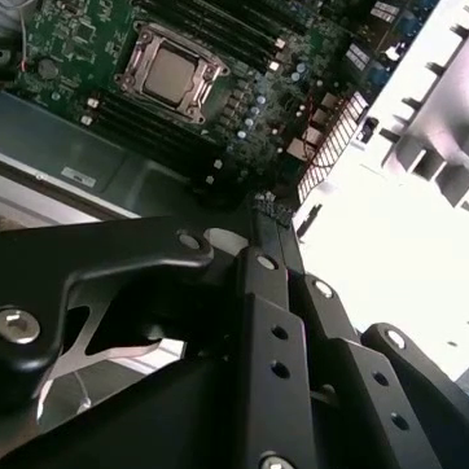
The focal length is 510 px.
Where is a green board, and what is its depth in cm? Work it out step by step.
Pixel: (82, 31)
Edge pixels: (43, 0), (338, 67)
Size in pixels = √((338 - 43)² + (67 - 0)²) = 303 px
True size ≈ 29.2 cm
Distance from the camera = focal length × true size / size in pixels = 510 × 29.2 / 303 = 49.1 cm
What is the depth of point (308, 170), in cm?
51.8
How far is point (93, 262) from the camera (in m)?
0.09
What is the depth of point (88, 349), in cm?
10.5
